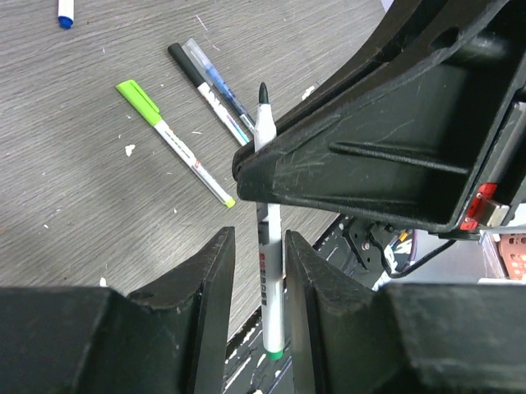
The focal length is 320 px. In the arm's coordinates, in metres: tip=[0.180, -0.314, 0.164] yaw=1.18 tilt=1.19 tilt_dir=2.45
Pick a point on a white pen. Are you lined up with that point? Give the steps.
White pen: pixel (176, 51)
Spot straight below the gripper: (149, 247)
Error right in the picture ≈ 0.002 m
Error up in the picture ≈ 0.173 m
Picture right, in the arm's axes = (cos(yaw), sin(yaw)) = (cos(1.18), sin(1.18)) = (0.381, 0.925)
Picture up, in the arm's axes = (-sin(yaw), cos(yaw)) = (-0.925, 0.381)
Move = error right × picture right + error up × picture up = 0.002 × (0.381, 0.925) + 0.173 × (-0.925, 0.381) = (-0.159, 0.068) m
New position = tip + move = (0.180, -0.314) + (-0.159, 0.068) = (0.021, -0.246) m
Length of the move = √((-0.159)² + 0.068²) = 0.173 m
Lined up (within 0.02 m)? 0.173 ≥ 0.02, so no
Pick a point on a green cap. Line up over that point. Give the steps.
Green cap: pixel (130, 89)
Spot straight below the gripper: (149, 247)
Error right in the picture ≈ -0.032 m
Error up in the picture ≈ 0.123 m
Picture right, in the arm's axes = (cos(yaw), sin(yaw)) = (cos(1.18), sin(1.18)) = (0.381, 0.925)
Picture up, in the arm's axes = (-sin(yaw), cos(yaw)) = (-0.925, 0.381)
Move = error right × picture right + error up × picture up = -0.032 × (0.381, 0.925) + 0.123 × (-0.925, 0.381) = (-0.126, 0.017) m
New position = tip + move = (0.180, -0.314) + (-0.126, 0.017) = (0.054, -0.297) m
Length of the move = √((-0.126)² + 0.017²) = 0.127 m
Lined up before moving (within 0.02 m)? 0.127 ≥ 0.02, so no
